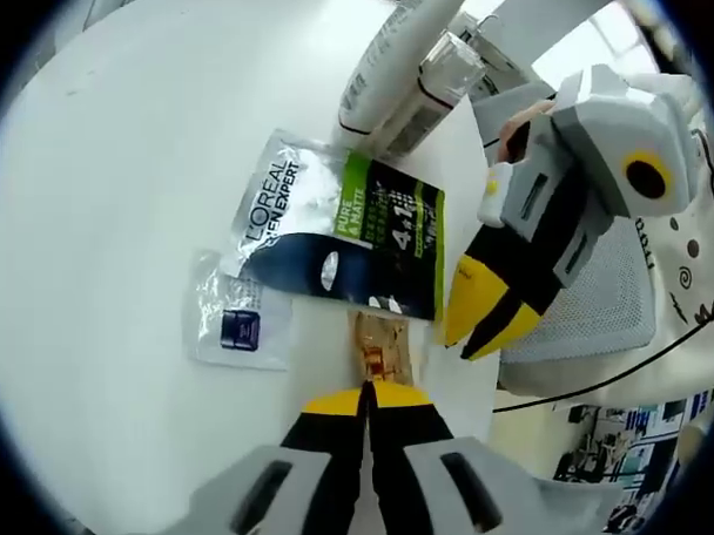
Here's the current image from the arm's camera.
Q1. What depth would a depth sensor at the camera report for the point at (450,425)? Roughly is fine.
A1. 157 millimetres

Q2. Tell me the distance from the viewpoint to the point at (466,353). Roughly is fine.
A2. 125 millimetres

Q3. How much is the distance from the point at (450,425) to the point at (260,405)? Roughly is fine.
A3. 143 millimetres

